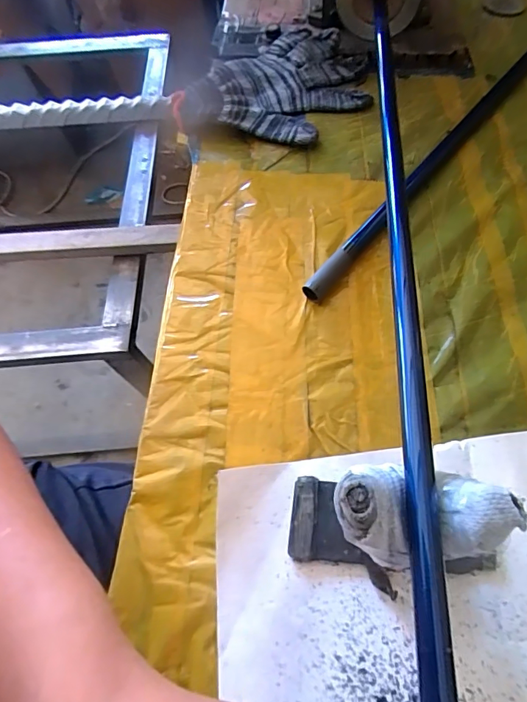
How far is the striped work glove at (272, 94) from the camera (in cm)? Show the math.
Edge pixels: (184, 131), (367, 55)
Physical span ≈ 18.4 cm
Apparent span = √((367 − 184)² + (131 − 55)²) = 198 px
Focal length ≈ 440 px
Depth = focal length × physical span / apparent span = 440 × 18.4 / 198 = 40.9 cm
